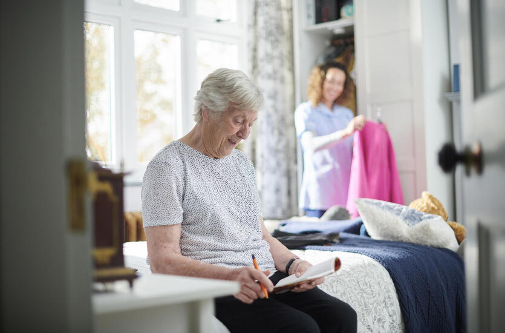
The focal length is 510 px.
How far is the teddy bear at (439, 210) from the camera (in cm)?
269.0
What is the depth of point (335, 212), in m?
3.012
